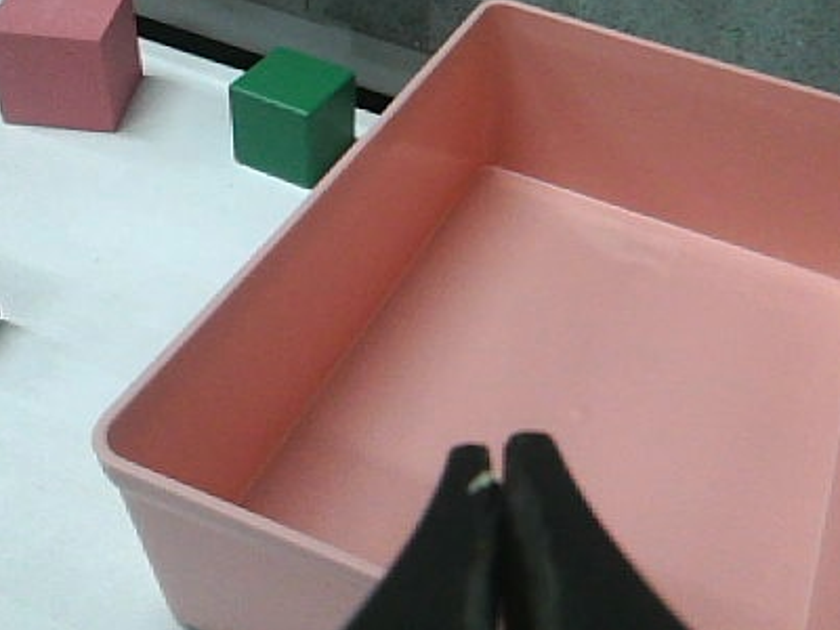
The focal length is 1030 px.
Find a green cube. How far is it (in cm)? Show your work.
Pixel: (295, 101)
Edges: (268, 173), (311, 57)
Size in the image = sqrt((311 - 268)**2 + (173 - 57)**2) = 124 px
Actual size ~ 6.7 cm
Distance from the camera = focal length * actual size / size in the image = 1030 * 6.7 / 124 = 55.7 cm
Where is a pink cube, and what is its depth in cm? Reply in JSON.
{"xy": [61, 34], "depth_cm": 53.6}
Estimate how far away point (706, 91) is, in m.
0.506
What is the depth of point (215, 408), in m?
0.364
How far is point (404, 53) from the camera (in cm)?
57.8
